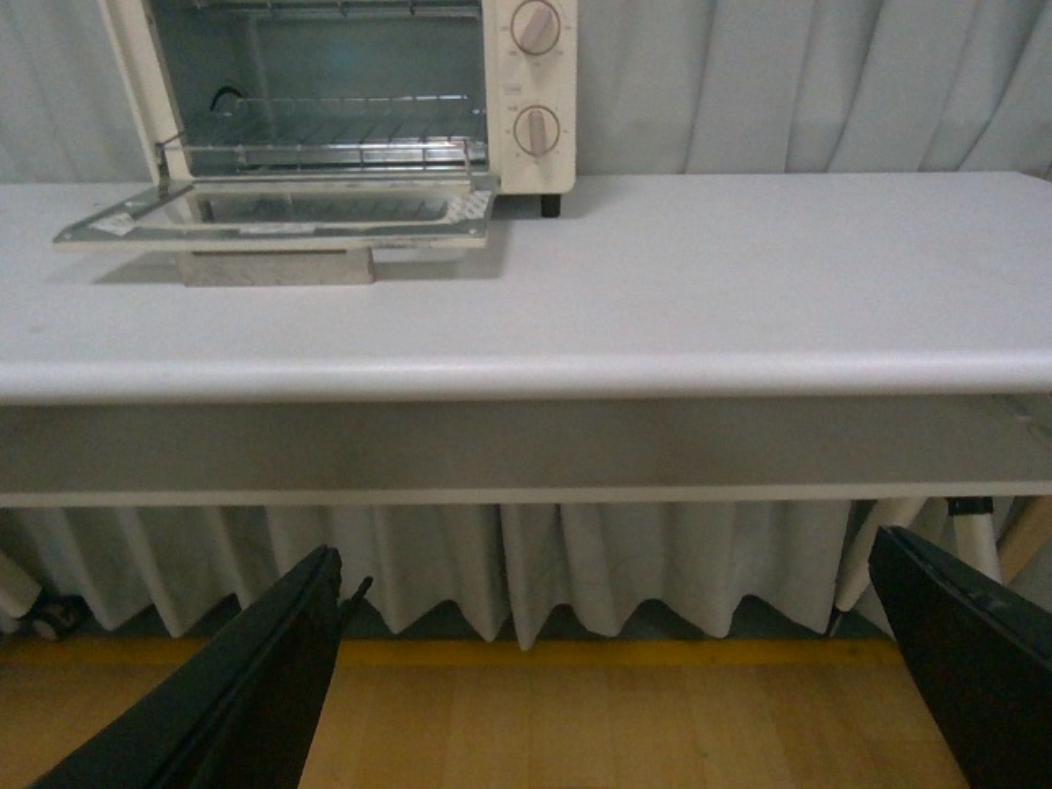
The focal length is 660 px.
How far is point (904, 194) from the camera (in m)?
0.68
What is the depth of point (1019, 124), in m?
0.68
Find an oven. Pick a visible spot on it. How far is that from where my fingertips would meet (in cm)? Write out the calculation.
Where the fingertips would meet: at (578, 549), depth: about 10.0 cm
Oven: at (526, 89), depth: about 51.8 cm
Forward = object depth - fingertip depth = 51.8 - 10.0 = 41.8 cm
Right of the fingertips: about -0.8 cm
Down from the fingertips: about -27.1 cm
Straight-line distance = sqrt(forward^2 + right^2 + down^2) = sqrt(41.8^2 + (-0.8)^2 + (-27.1)^2) = 49.8 cm
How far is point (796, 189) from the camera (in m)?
0.69
